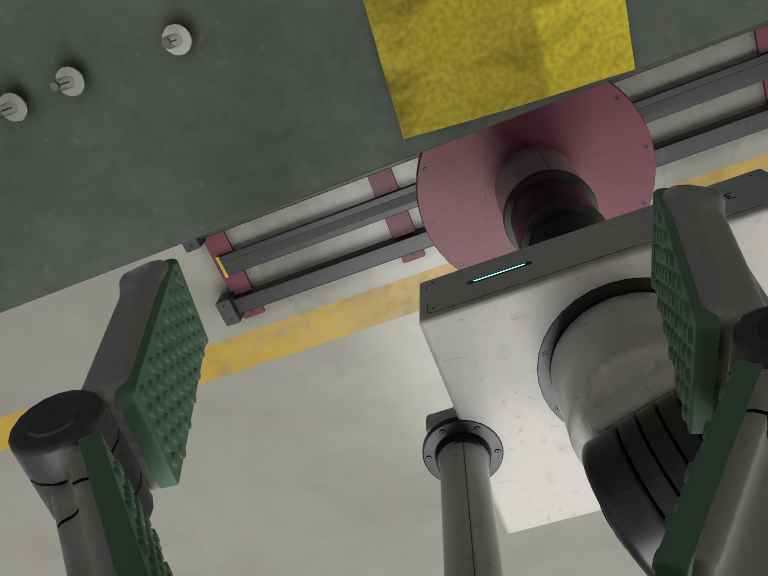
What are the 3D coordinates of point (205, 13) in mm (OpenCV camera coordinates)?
(-175, -270, 689)

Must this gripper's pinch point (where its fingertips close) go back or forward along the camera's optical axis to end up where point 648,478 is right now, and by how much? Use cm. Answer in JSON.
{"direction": "forward", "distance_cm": 35.7}

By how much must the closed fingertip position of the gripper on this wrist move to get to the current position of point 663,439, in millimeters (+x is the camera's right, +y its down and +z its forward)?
(202, 114, 364)

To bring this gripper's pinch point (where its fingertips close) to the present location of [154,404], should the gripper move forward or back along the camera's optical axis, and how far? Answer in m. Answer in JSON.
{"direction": "back", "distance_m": 0.030}

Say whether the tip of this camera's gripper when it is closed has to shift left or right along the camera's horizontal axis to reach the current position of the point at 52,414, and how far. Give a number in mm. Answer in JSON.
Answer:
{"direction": "left", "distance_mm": 62}

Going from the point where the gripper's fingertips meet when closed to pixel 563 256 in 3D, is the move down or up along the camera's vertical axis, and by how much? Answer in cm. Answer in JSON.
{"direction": "up", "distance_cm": 3.1}

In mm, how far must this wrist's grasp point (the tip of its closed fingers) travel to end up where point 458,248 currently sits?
1315

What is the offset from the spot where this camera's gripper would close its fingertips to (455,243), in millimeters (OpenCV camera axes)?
(142, -91, 1299)

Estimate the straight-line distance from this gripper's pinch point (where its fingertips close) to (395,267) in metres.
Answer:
1.612

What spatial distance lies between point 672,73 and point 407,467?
1242 mm

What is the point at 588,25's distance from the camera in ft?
2.215

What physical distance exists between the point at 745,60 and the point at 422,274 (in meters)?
0.860

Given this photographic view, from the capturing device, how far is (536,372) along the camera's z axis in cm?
72.9

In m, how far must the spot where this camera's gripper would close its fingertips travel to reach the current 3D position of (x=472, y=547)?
0.517

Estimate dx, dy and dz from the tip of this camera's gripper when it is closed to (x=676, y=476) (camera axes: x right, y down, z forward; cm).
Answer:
(20.5, 13.7, 34.8)

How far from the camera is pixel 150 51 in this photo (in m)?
0.706

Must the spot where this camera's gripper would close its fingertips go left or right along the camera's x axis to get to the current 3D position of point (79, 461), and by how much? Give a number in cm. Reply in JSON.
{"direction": "left", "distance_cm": 5.4}

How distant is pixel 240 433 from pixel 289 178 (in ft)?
4.580

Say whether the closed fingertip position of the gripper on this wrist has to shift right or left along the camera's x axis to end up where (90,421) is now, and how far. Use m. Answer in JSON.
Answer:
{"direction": "left", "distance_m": 0.055}

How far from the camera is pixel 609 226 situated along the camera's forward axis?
0.737 meters
